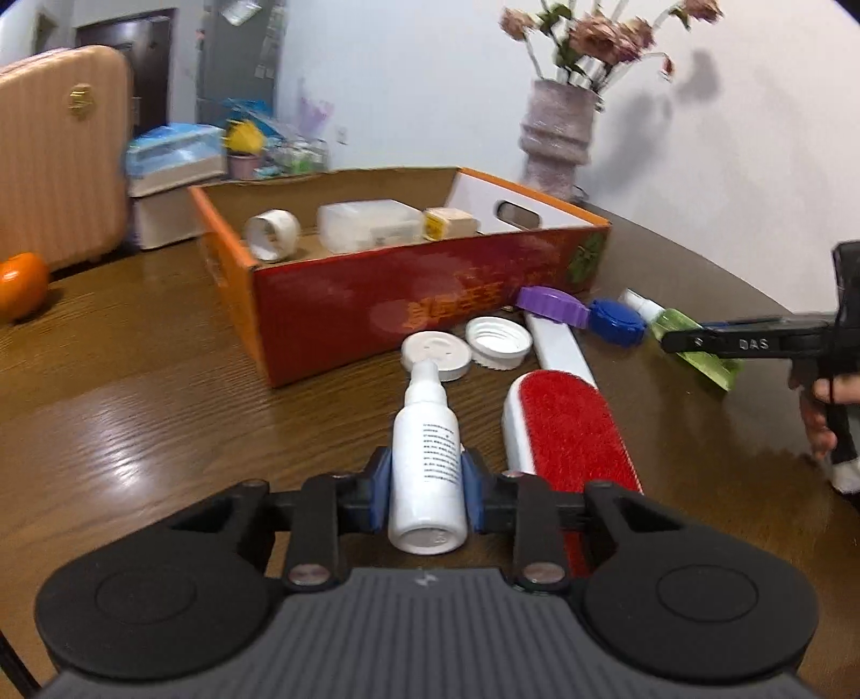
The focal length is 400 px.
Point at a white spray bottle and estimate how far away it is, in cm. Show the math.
Pixel: (426, 463)
Endpoints: (392, 460), (461, 456)
Size in pixels = sqrt((461 - 392)**2 + (460 - 456)**2) = 69 px
True size ~ 2.5 cm
Depth = focal length * true size / size in pixels = 400 * 2.5 / 69 = 14.5 cm
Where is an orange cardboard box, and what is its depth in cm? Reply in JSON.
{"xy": [409, 307], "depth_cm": 23.7}
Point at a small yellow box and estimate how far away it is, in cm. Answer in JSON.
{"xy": [449, 222], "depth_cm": 38.9}
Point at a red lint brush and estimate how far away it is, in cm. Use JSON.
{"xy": [570, 425], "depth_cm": 17.0}
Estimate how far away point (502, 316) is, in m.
0.30
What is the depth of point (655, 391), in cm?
25.0
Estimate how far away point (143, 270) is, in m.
0.31
